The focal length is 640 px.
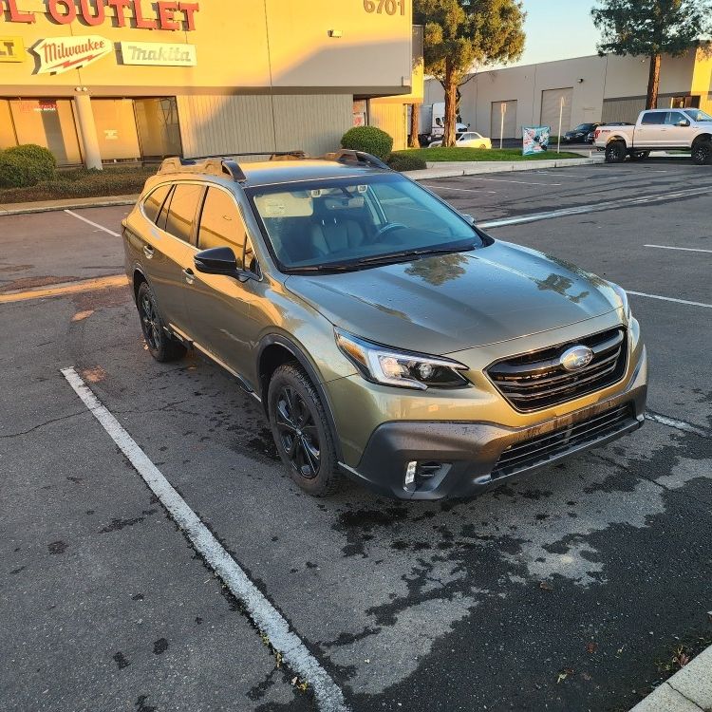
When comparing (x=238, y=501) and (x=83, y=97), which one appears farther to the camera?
(x=83, y=97)

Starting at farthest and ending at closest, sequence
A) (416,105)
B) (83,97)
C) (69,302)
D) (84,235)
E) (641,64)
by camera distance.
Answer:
(641,64) → (416,105) → (83,97) → (84,235) → (69,302)

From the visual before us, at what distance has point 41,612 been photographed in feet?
9.32

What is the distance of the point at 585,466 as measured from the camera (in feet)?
12.4

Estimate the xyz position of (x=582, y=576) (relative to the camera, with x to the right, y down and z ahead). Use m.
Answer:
(1.03, 1.01, 2.90)

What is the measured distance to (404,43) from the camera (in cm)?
2700

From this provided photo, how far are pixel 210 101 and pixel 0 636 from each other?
2315cm

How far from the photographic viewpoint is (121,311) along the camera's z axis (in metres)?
7.75

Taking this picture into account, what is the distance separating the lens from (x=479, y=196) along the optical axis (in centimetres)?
1780

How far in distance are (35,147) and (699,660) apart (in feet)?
73.6

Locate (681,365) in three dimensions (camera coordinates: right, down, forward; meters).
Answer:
(2.67, 0.07, 5.22)

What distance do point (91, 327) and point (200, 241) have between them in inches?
129

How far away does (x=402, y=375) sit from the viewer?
296 cm

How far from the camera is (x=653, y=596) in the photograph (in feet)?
9.00

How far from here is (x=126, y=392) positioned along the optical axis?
533 cm

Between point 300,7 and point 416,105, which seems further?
point 416,105

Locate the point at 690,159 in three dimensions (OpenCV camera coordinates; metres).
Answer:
(14.47, -8.52, 27.45)

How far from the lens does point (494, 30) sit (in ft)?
119

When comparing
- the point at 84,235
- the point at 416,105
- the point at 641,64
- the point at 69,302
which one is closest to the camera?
the point at 69,302

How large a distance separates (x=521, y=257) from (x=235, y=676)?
2895mm

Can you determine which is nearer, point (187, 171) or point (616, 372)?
point (616, 372)

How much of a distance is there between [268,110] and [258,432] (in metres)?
22.3

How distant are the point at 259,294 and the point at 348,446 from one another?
114cm
